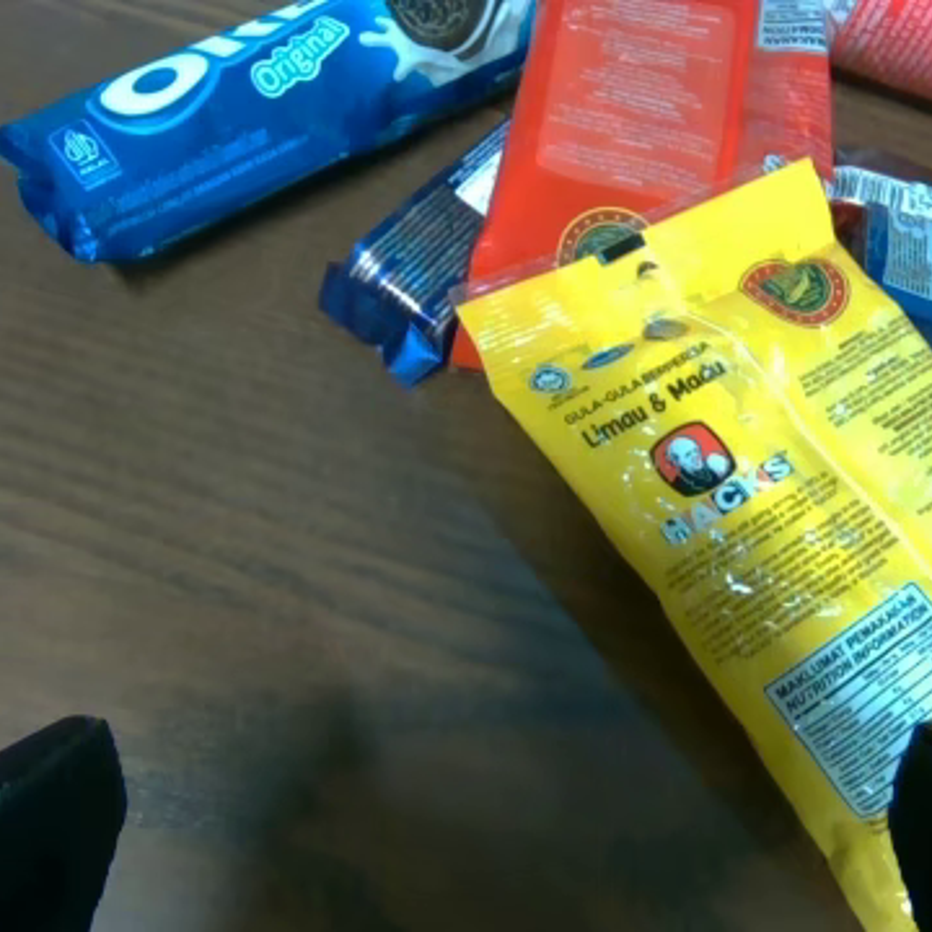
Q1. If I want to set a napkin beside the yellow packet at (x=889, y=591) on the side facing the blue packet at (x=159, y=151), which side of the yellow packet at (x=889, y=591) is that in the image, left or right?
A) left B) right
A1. A

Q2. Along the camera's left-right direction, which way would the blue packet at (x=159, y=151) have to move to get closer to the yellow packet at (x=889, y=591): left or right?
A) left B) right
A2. B

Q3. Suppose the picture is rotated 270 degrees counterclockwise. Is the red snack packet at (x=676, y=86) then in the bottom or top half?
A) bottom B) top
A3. A

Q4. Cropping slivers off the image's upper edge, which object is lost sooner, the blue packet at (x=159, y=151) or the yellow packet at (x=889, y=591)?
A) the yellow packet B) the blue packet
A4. B

